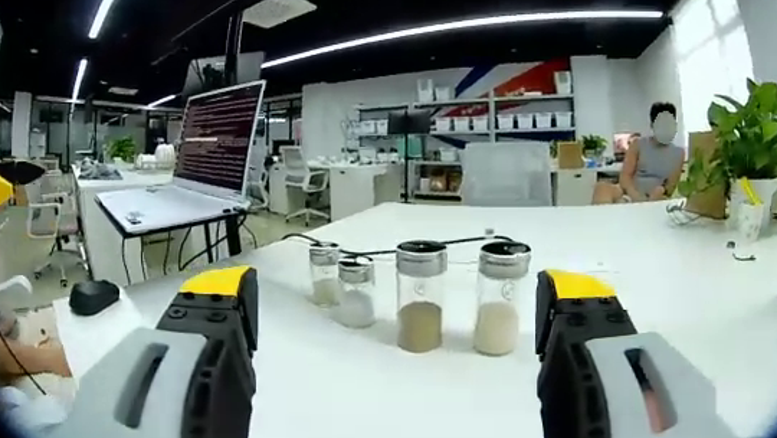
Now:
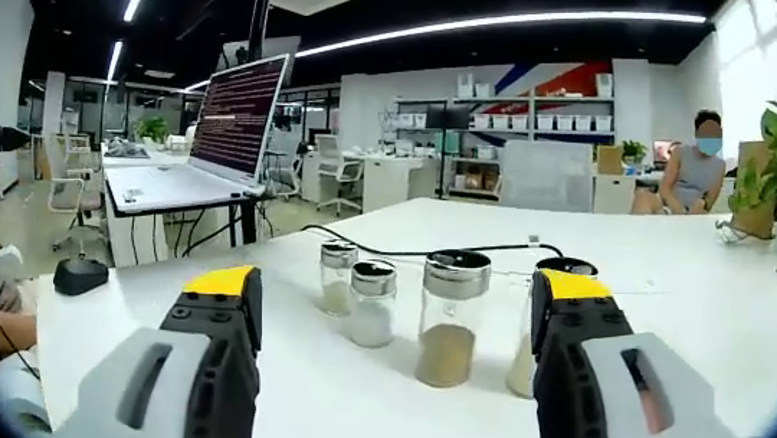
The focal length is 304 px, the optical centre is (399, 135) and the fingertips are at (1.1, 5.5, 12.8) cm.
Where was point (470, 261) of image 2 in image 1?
[431, 248]
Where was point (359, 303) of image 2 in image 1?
[345, 292]
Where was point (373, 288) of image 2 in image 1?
[356, 277]
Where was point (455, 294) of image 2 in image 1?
[421, 272]
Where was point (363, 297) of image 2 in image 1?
[349, 286]
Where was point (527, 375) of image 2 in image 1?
[487, 336]
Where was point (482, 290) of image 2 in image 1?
[442, 269]
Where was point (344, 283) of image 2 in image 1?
[331, 279]
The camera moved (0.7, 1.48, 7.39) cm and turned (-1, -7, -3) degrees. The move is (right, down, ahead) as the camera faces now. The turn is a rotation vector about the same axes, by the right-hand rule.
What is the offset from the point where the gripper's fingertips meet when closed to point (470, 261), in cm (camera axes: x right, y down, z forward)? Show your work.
Same point in image 1: (431, 248)
Lens distortion: too large to triangulate
Depth ≈ 22.8 cm
Right of the camera ≈ 5.8 cm
Down from the camera ≈ 10.3 cm
From the fingertips = (right, down, depth) - fingertips = (5.8, 10.3, 22.8) - (1.1, 5.5, 12.8) = (4.7, 4.8, 10.0) cm
Between the fingers? no
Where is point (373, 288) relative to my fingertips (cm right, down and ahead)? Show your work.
Same point in image 1: (356, 277)
Lens distortion: small
With the camera's turn undone = (356, 277) rotated by (1, 7, 3) degrees = (387, 268)
Parallax in y = 268 - 288 = -20 px
Pixels from centre = 268 - 135 = 133 px
Depth = (focal length * move down - pixels from centre * move ahead) / parallax = (304 * 1.48 - 133 * 7.39) / (-20) = (449.92 - 982.87) / (-20) = -532.95 / (-20) = 26.6 cm
Right of the camera ≈ -2.5 cm
Down from the camera ≈ 14.8 cm
From the fingertips = (right, down, depth) - fingertips = (-2.5, 14.8, 26.6) - (1.1, 5.5, 12.8) = (-3.6, 9.3, 13.8) cm
Between the fingers? no
